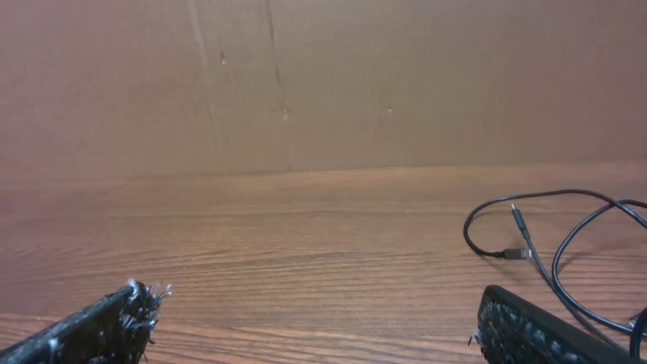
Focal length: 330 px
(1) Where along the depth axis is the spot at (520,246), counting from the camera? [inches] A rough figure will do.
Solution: 15 inches
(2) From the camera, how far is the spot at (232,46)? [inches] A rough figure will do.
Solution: 23 inches
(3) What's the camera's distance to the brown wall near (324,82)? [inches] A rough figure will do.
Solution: 23 inches
